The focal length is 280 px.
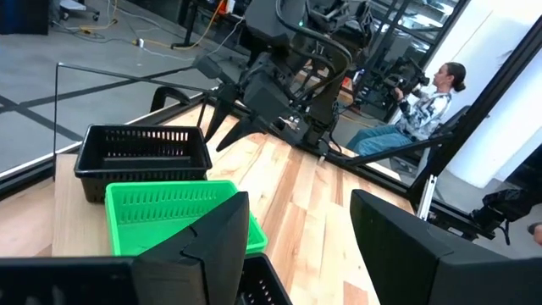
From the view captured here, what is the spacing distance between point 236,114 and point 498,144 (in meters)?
3.915

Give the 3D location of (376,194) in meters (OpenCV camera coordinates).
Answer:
(0.302, 0.116, 0.806)

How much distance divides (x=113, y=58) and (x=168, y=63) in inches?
25.81

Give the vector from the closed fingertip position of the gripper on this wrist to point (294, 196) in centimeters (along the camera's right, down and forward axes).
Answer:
(3.7, 7.6, 51.5)

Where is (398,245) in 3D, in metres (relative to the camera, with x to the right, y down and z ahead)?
(0.033, 0.024, 0.072)

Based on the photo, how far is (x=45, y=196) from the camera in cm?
37.8

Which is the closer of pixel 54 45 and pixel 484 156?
pixel 54 45

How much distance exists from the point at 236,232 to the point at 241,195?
20 mm

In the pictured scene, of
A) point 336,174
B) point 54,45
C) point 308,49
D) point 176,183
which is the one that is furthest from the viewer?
point 54,45

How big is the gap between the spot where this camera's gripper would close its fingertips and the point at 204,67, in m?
0.288

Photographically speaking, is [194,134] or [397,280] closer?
[397,280]

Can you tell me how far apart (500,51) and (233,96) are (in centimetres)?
408.5

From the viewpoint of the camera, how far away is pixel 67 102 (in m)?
1.974

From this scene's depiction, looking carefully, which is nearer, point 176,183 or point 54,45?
point 176,183

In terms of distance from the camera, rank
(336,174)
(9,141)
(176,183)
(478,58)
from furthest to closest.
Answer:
(478,58) > (9,141) > (336,174) > (176,183)

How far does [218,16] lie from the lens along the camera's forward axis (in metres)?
3.590

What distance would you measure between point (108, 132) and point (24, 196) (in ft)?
0.437

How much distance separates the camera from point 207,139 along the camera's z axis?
41.8 centimetres

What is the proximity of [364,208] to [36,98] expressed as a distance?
247.5 cm

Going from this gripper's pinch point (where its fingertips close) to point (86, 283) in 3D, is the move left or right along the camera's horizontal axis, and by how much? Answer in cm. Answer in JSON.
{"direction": "left", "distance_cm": 3.5}

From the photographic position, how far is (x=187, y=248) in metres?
0.061

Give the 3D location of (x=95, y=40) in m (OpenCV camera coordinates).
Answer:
(-2.072, -1.334, 3.152)

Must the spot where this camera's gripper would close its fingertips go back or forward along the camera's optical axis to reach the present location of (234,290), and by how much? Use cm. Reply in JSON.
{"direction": "back", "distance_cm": 2.7}

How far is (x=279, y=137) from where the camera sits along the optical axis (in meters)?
0.869

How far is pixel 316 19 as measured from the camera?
13.60 inches

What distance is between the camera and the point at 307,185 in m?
0.689

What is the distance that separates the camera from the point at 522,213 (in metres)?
0.760
